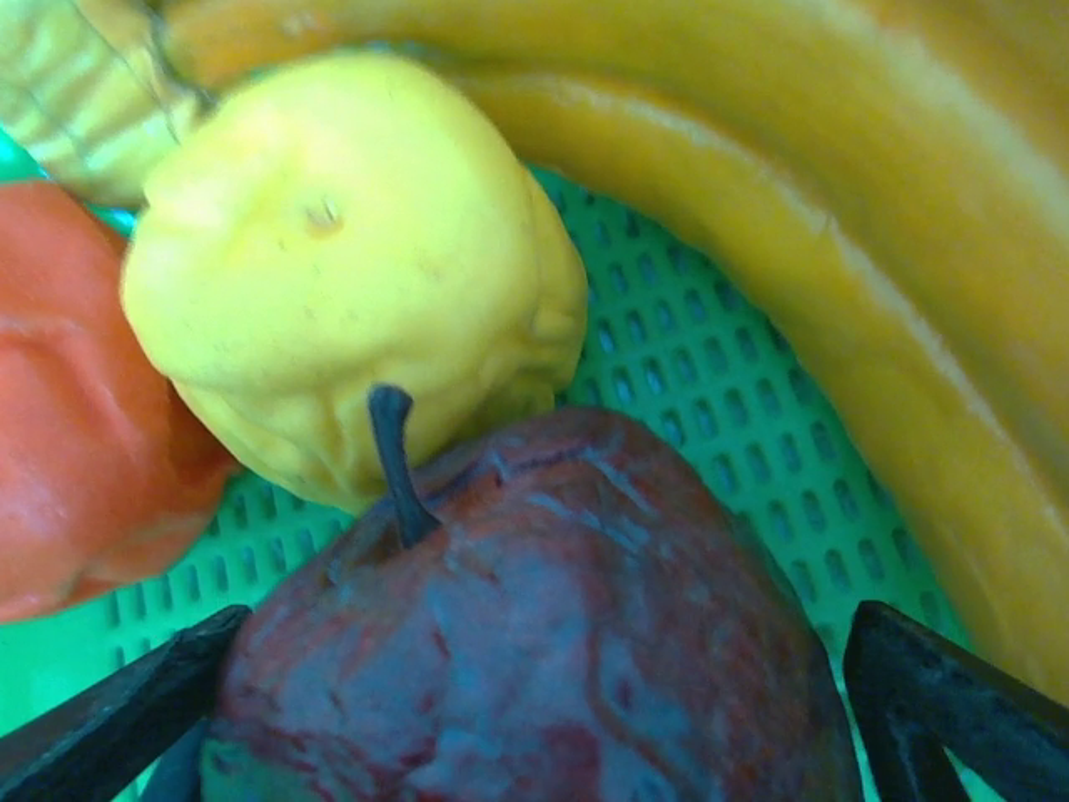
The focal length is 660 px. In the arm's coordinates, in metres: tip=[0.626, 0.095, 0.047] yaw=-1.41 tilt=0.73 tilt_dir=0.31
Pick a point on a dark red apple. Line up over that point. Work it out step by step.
Dark red apple: pixel (535, 635)
Going straight down, the gripper lands at: (554, 640)
Offset right in the image: about 0.003 m
Offset up in the image: about 0.004 m
Image right, in the arm's axes = (cos(yaw), sin(yaw)) = (cos(-1.41), sin(-1.41)) = (0.160, -0.987)
Image up, in the arm's axes = (-sin(yaw), cos(yaw)) = (0.987, 0.160)
Move = offset right * image right + offset up * image up = 0.003 * (0.160, -0.987) + 0.004 * (0.987, 0.160) = (0.004, -0.002) m
New position = tip + move = (0.626, 0.095) + (0.004, -0.002) = (0.630, 0.093) m
Distance to move = sqrt(0.004^2 + (-0.002)^2) = 0.004 m
Already lined up (within 0.02 m)? 0.004 < 0.02, so yes
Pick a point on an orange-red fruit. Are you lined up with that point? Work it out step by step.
Orange-red fruit: pixel (67, 435)
Going straight down, the gripper lands at: (554, 640)
Offset right in the image: about -0.066 m
Offset up in the image: about 0.028 m
Image right, in the arm's axes = (cos(yaw), sin(yaw)) = (cos(-1.41), sin(-1.41)) = (0.160, -0.987)
Image up, in the arm's axes = (-sin(yaw), cos(yaw)) = (0.987, 0.160)
Move = offset right * image right + offset up * image up = -0.066 * (0.160, -0.987) + 0.028 * (0.987, 0.160) = (0.017, 0.070) m
New position = tip + move = (0.626, 0.095) + (0.017, 0.070) = (0.643, 0.165) m
Distance to move = sqrt(0.017^2 + 0.070^2) = 0.072 m
Lined up (within 0.02 m)? 0.072 >= 0.02, so no
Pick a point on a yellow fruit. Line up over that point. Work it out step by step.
Yellow fruit: pixel (351, 268)
Going straight down, the gripper lands at: (554, 640)
Offset right in the image: about -0.021 m
Offset up in the image: about 0.046 m
Image right, in the arm's axes = (cos(yaw), sin(yaw)) = (cos(-1.41), sin(-1.41)) = (0.160, -0.987)
Image up, in the arm's axes = (-sin(yaw), cos(yaw)) = (0.987, 0.160)
Move = offset right * image right + offset up * image up = -0.021 * (0.160, -0.987) + 0.046 * (0.987, 0.160) = (0.042, 0.028) m
New position = tip + move = (0.626, 0.095) + (0.042, 0.028) = (0.668, 0.123) m
Distance to move = sqrt(0.042^2 + 0.028^2) = 0.050 m
Already lined up (within 0.02 m)? 0.050 >= 0.02, so no
